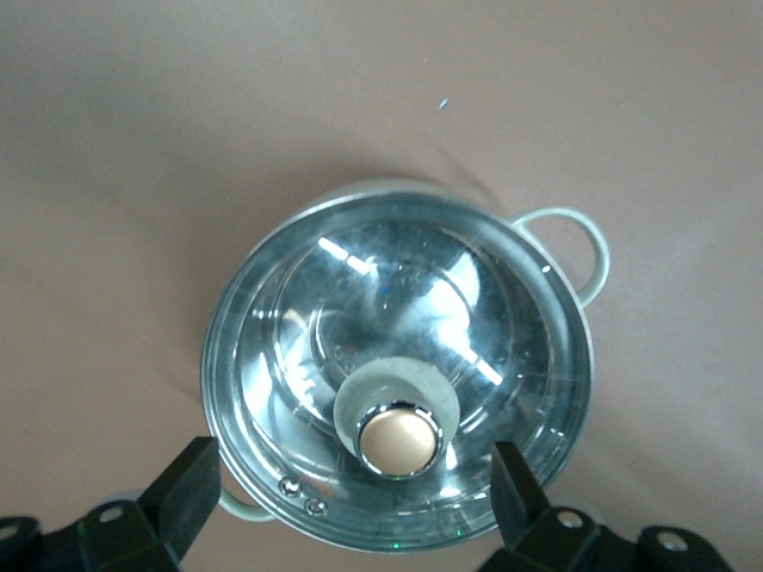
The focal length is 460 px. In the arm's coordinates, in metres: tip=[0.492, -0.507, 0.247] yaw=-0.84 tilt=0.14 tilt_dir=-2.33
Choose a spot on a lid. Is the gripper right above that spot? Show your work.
Lid: pixel (407, 304)
Where the gripper would land: (363, 372)
Gap right in the image: about 0.030 m
Gap up in the image: about 0.004 m
Image right, in the arm's axes = (cos(yaw), sin(yaw)) = (cos(-0.84), sin(-0.84)) = (0.667, -0.745)
Image up, in the arm's axes = (-sin(yaw), cos(yaw)) = (0.745, 0.667)
Move = gap right * image right + gap up * image up = 0.030 * (0.667, -0.745) + 0.004 * (0.745, 0.667) = (0.023, -0.020) m
New position = tip + move = (0.492, -0.507) + (0.023, -0.020) = (0.515, -0.527) m
Distance to move = sqrt(0.023^2 + (-0.020)^2) = 0.030 m
Lined up (within 0.02 m)? 0.030 >= 0.02, so no
